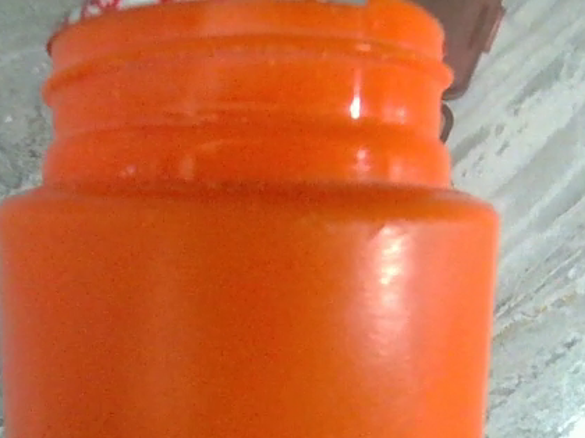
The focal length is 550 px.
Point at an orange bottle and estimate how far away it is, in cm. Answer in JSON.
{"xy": [248, 264], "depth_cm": 4.7}
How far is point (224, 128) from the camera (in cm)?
5.2
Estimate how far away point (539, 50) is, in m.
0.12
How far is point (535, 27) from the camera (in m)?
0.12
